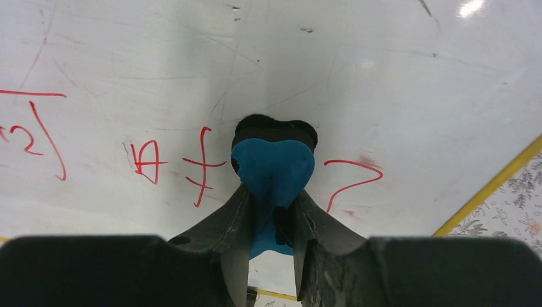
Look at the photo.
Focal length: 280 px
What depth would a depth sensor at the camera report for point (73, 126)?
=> about 14.2 cm
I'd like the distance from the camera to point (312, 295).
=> about 7.4 cm
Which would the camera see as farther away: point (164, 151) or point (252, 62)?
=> point (164, 151)
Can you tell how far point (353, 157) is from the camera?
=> about 13.1 cm
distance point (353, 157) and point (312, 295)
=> about 7.4 cm
